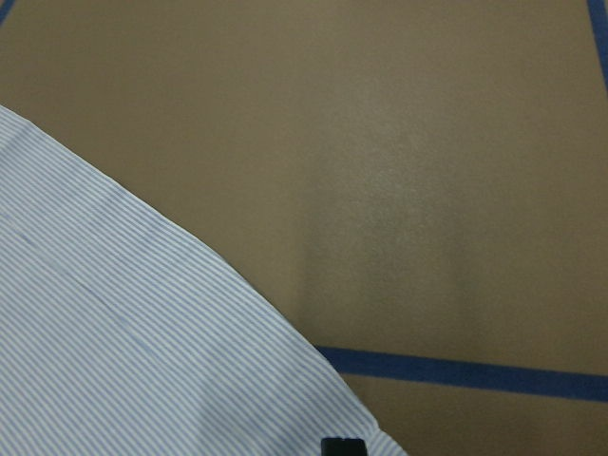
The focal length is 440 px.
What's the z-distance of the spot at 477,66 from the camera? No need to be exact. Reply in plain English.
The depth of the spot at 477,66 is 24 cm.
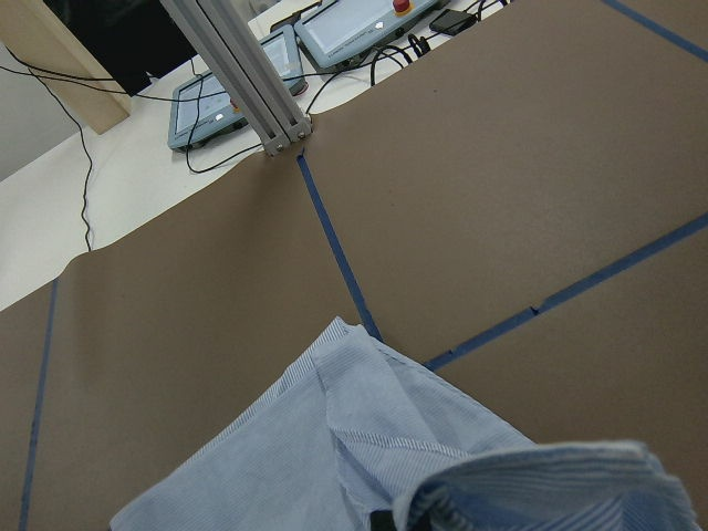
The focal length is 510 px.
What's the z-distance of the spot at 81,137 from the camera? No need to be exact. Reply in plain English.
The depth of the spot at 81,137 is 125 cm.
